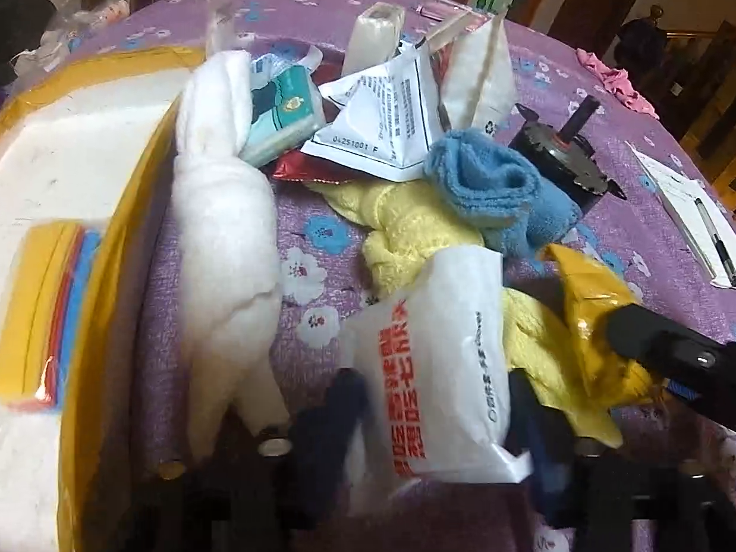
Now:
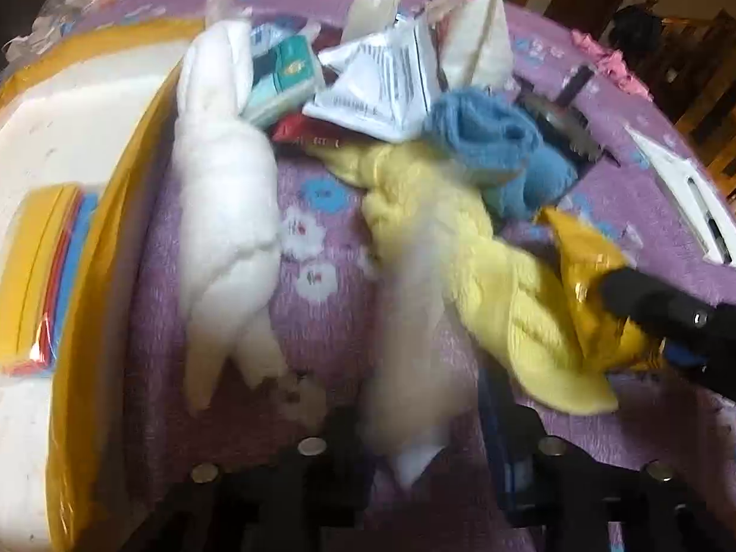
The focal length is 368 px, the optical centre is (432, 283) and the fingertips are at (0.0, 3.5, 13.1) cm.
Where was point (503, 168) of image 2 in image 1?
[504, 214]
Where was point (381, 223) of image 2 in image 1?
[382, 267]
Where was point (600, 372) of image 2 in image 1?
[603, 410]
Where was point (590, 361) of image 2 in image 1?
[593, 401]
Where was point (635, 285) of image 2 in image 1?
[641, 325]
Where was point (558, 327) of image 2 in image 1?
[560, 369]
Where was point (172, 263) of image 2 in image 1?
[175, 303]
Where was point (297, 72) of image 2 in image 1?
[296, 108]
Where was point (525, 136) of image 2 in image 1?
[527, 181]
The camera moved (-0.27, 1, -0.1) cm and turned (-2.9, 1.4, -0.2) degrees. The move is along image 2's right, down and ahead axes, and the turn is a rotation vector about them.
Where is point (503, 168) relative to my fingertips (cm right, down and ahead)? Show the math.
In image 1: (504, 214)
Lens distortion: too large to triangulate
Depth by eye ≈ 11.7 cm
Right of the camera ≈ 2.4 cm
Down from the camera ≈ -3.9 cm
Offset = (right, down, depth) - fingertips = (2.4, -3.9, 11.7) - (0.0, 3.5, 13.1) = (2.4, -7.4, -1.4) cm
Would closing now pinch that exact spot? no
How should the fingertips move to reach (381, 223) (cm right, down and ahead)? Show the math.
In image 1: (382, 267)
Lens distortion: small
Without the rotation = (382, 267) rotated by (2.9, -1.4, 0.2) degrees = (373, 248)
Parallax in y = 248 - 223 = 25 px
Pixels from centre = 248 - 283 = -35 px
Depth = (focal length × move down - pixels from centre × move ahead) / parallax = (368 × 1 - (-35) × (-0.1)) / 25 = (368 - 3.5) / 25 = 364.5 / 25 = 14.6 cm
Right of the camera = (x - centre x) × depth / focal length = (381 - 432) × 14.6 / 368 = -2.0 cm
Down from the camera = (y - centre y) × depth / focal length = (223 - 283) × 14.6 / 368 = -2.4 cm
Offset = (right, down, depth) - fingertips = (-2.0, -2.4, 14.6) - (0.0, 3.5, 13.1) = (-2.0, -5.9, 1.5) cm
Would closing now pinch that exact spot? no
